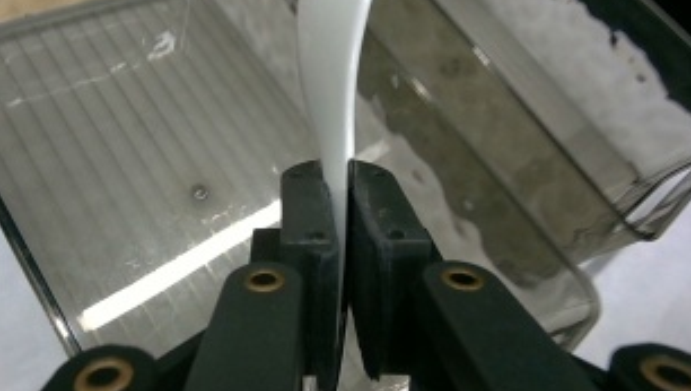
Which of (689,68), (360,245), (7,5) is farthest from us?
(689,68)

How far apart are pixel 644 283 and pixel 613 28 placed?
0.16 metres

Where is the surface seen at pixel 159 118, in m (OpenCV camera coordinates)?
(-0.092, -0.038, 0.232)

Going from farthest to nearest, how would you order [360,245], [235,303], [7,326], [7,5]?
[7,5], [7,326], [360,245], [235,303]

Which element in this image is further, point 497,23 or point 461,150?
point 497,23

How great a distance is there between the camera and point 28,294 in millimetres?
180

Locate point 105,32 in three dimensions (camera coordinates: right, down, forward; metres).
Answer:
(-0.127, -0.086, 0.242)

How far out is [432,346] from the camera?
0.07m

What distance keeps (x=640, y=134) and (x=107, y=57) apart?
32.9cm

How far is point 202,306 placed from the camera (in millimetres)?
203

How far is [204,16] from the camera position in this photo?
27.0cm

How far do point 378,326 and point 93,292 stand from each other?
0.498 ft

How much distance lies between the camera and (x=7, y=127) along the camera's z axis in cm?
20.1

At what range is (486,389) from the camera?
0.177ft

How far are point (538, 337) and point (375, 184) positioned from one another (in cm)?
4.4

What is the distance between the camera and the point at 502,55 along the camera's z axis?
1.177 feet

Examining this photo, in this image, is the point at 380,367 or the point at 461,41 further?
the point at 461,41

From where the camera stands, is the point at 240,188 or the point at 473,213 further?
the point at 240,188

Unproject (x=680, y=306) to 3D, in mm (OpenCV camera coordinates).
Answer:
(194, 64, 311)

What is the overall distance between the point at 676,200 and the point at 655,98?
113 millimetres

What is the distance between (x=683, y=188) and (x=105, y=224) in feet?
0.87

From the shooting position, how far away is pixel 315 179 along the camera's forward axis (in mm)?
103

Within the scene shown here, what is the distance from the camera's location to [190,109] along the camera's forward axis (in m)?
0.24
